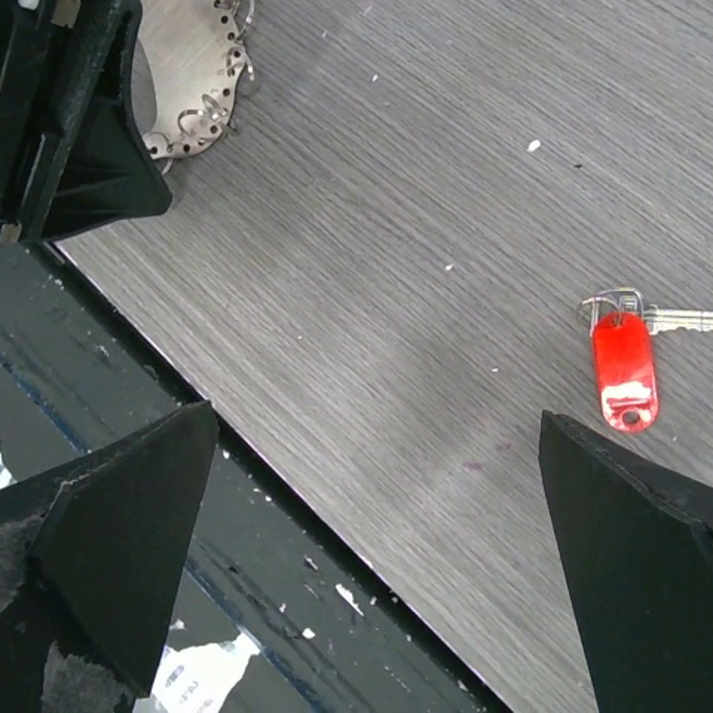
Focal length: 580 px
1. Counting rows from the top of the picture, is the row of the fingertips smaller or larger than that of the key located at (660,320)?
The row number is larger for the fingertips.
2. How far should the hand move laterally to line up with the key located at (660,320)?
Roughly 11.3 centimeters right.
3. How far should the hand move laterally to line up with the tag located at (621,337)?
Roughly 9.7 centimeters right.
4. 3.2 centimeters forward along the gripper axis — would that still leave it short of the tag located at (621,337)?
Yes.
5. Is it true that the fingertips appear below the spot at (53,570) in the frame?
No.
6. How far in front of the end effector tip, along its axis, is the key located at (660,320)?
About 7.8 centimeters along the axis.
